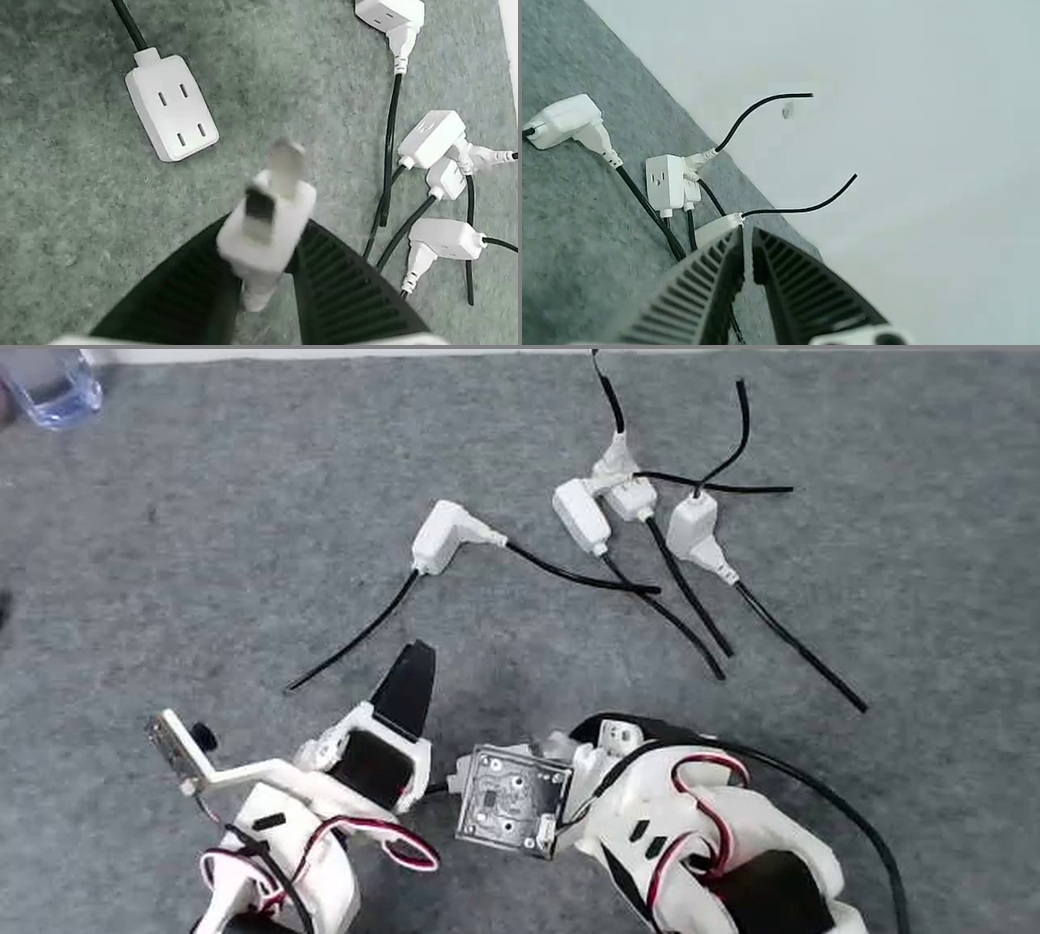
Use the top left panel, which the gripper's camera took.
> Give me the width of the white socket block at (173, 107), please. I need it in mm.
33 mm
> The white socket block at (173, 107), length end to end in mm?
58 mm
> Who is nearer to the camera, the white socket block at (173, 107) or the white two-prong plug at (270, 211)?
the white two-prong plug
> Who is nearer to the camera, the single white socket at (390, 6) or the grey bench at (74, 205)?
the grey bench
